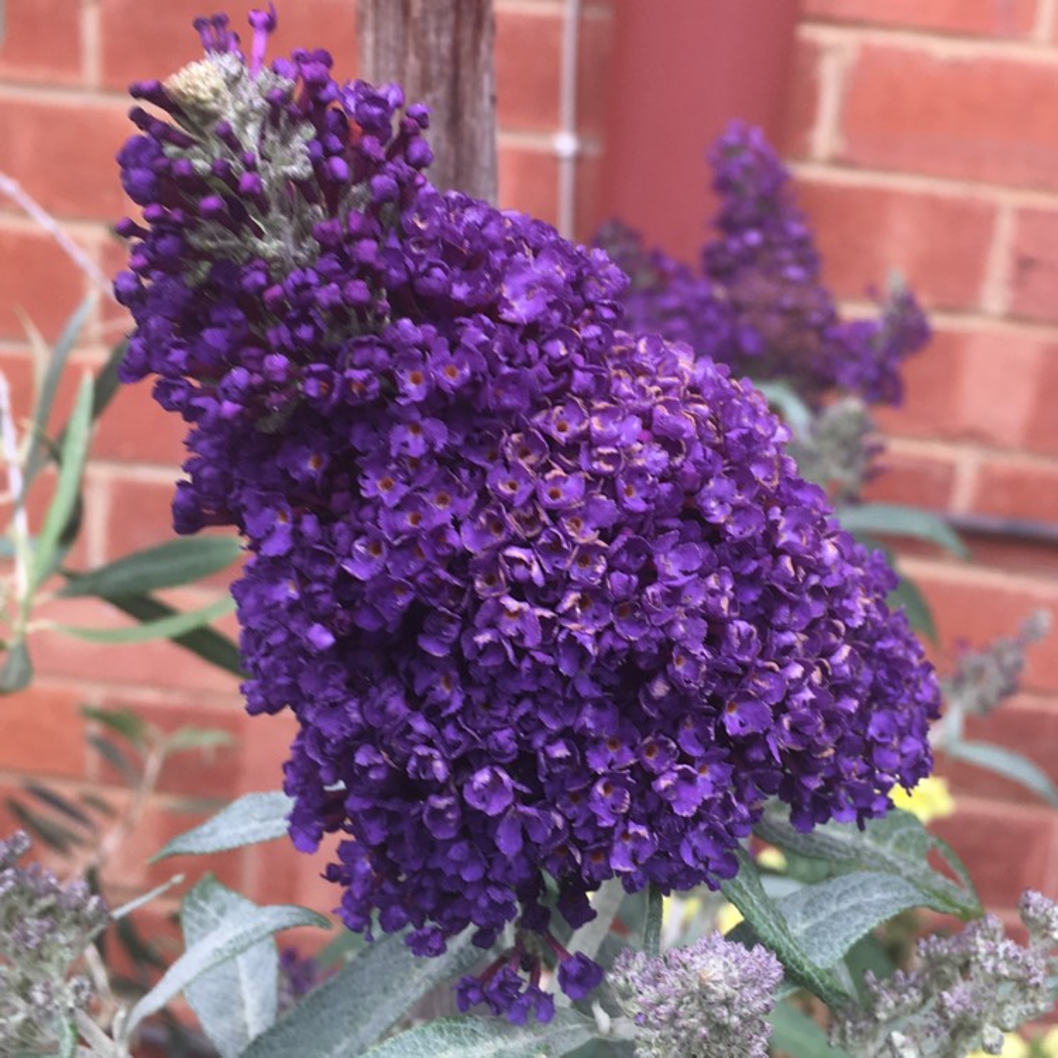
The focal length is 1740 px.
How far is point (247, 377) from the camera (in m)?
0.248
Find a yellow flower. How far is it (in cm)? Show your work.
Position in the image: (926, 799)
Opposite edges: (890, 796), (954, 800)
Size in pixels = √((954 − 890)² + (800 − 796)²) = 64 px
Actual size ≈ 1.8 cm
Distance = focal length × actual size / size in pixels = 1740 × 1.8 / 64 = 48.9 cm
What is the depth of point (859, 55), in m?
0.500
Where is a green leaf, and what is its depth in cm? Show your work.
Position in the image: (882, 855)
Opposite edges: (763, 816), (972, 883)
Size in pixels = √((972 − 763)² + (883 − 816)²) = 219 px
Actual size ≈ 3.8 cm
Distance = focal length × actual size / size in pixels = 1740 × 3.8 / 219 = 30.2 cm
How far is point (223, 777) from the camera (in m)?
0.596
